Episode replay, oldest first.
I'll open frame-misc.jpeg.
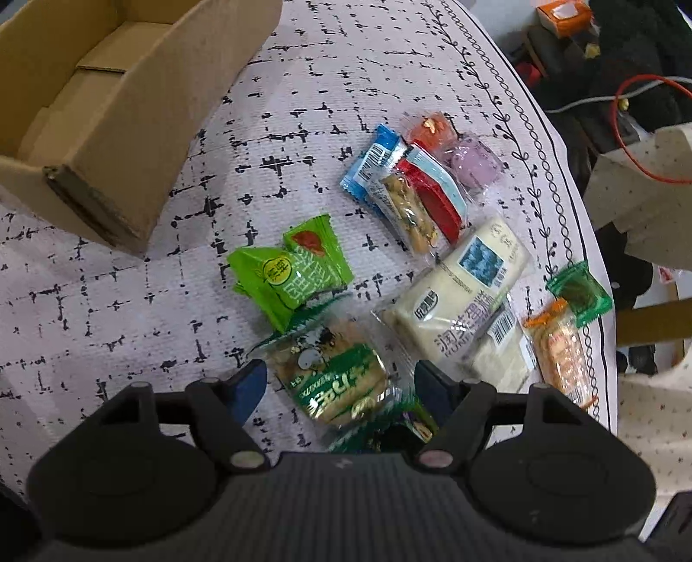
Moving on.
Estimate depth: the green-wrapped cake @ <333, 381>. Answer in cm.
14.7
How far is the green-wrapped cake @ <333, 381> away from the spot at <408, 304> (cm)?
5.6
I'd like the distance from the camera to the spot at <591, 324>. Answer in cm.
23.7
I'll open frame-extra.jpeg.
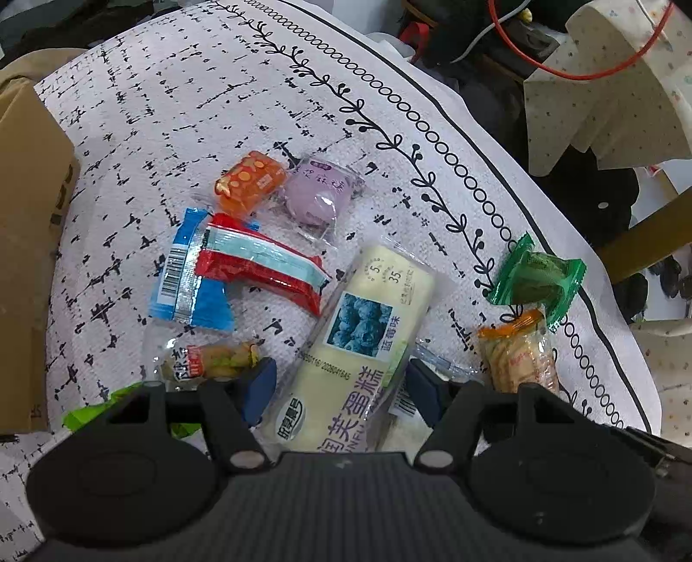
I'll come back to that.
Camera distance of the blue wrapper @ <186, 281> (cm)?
14.1
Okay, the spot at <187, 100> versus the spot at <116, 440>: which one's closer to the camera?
spot at <116, 440>
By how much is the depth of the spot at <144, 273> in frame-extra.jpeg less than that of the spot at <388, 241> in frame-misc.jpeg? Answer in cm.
3.3
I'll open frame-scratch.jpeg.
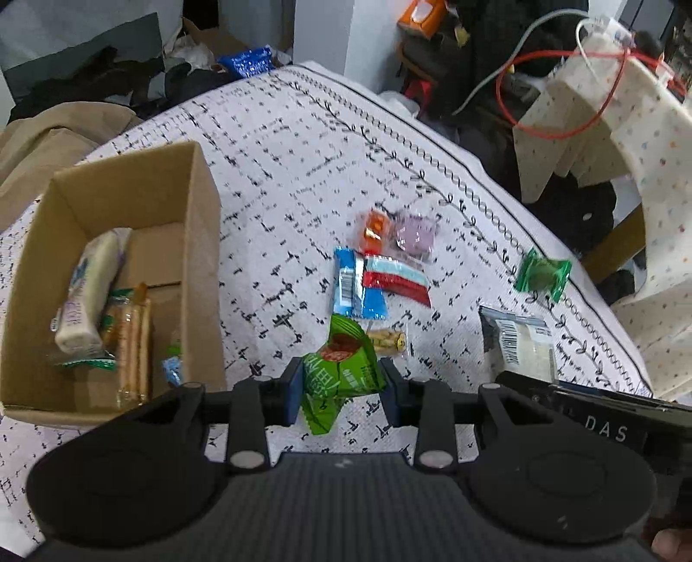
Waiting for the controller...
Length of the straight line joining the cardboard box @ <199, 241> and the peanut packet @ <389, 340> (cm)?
15.1
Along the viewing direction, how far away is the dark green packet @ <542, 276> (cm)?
28.0
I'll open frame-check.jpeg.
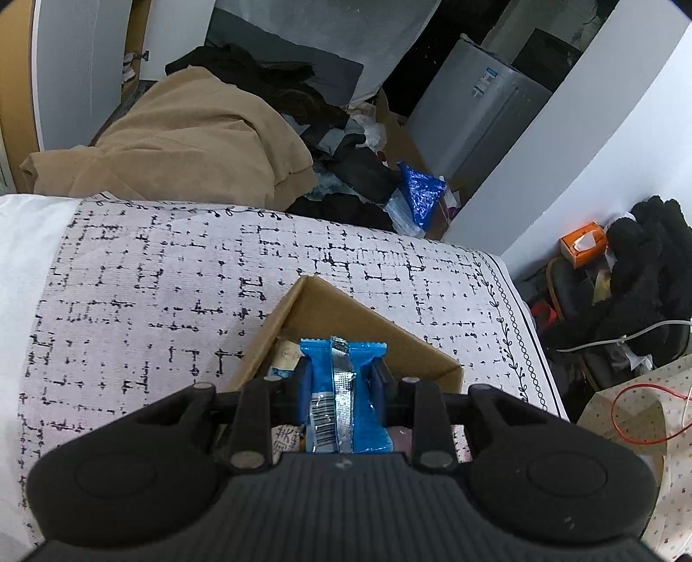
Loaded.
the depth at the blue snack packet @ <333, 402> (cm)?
13.8
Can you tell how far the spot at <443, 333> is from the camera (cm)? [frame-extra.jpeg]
17.7
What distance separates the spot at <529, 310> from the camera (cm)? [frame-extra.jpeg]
17.3
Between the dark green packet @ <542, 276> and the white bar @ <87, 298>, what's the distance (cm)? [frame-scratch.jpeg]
40.3
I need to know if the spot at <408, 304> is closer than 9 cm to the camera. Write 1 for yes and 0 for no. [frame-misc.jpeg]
0
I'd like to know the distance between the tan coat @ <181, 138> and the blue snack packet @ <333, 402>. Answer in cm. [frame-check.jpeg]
51.8
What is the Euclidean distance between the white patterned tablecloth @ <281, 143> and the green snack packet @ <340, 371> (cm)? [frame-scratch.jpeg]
30.1
